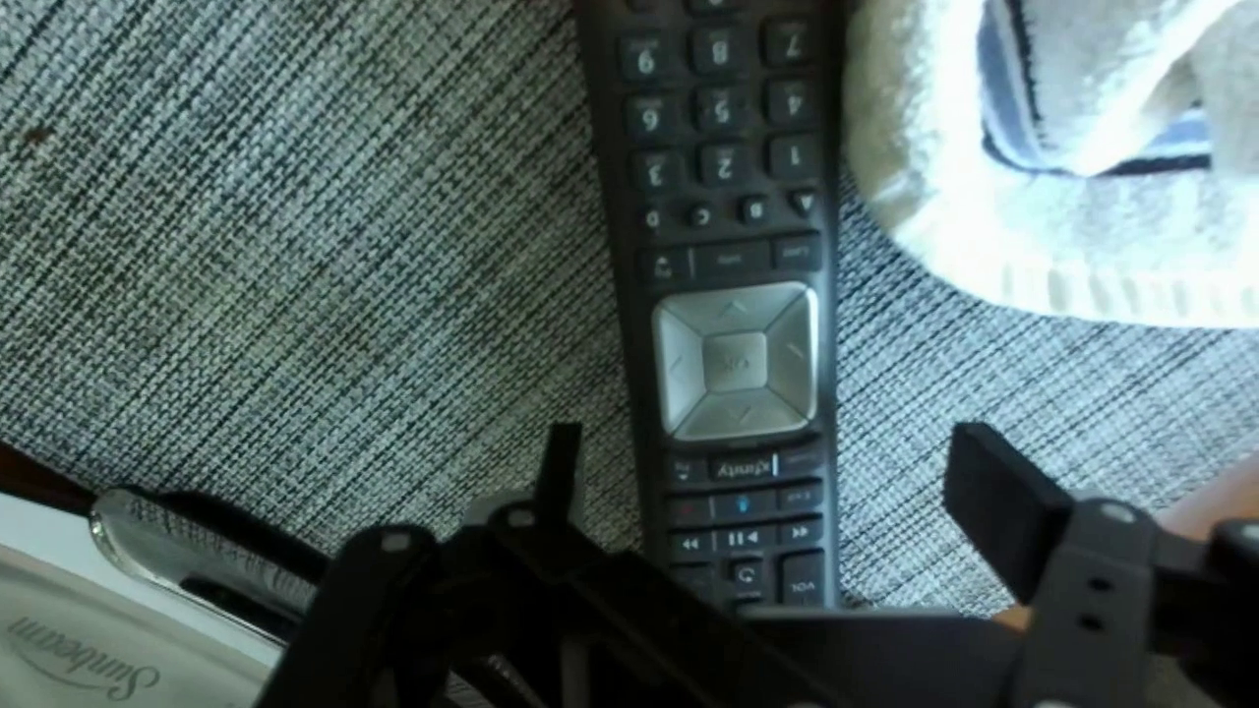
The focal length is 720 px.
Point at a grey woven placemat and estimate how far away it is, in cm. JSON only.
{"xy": [308, 308], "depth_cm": 17.2}
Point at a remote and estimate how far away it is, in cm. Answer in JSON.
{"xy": [710, 70], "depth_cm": 13.1}
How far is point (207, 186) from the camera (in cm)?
16.0
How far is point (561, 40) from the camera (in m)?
0.152
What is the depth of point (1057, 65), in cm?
12.0
